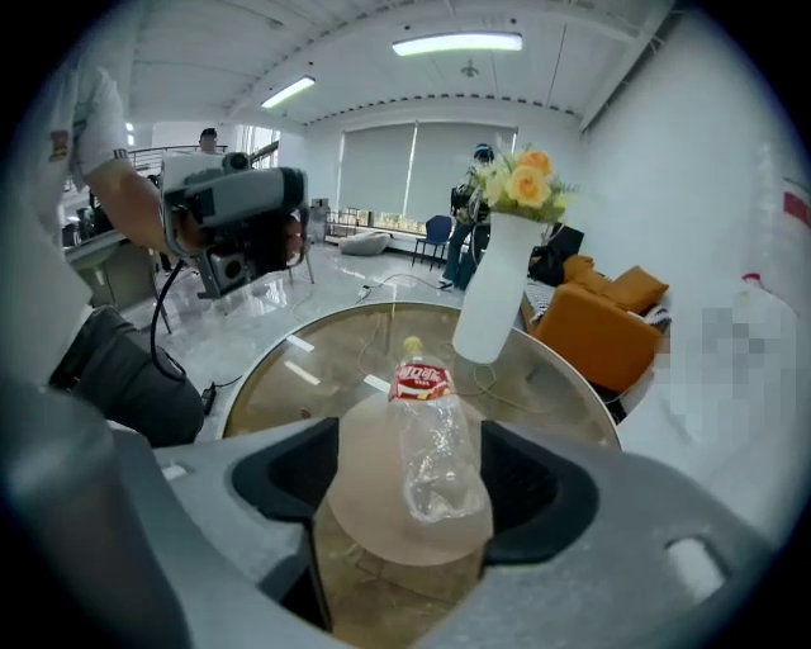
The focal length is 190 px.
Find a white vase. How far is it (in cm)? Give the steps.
Position in the image: (494, 294)
Endpoints: (471, 280), (521, 296)
Apparent span = sqrt((521 - 471)^2 + (296 - 280)^2) = 52 px
Real span ≈ 8.3 cm
Depth = focal length * real span / apparent span = 190 * 8.3 / 52 = 30.3 cm
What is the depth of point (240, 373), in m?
0.745
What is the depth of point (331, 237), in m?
3.789
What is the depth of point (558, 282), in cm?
153.1
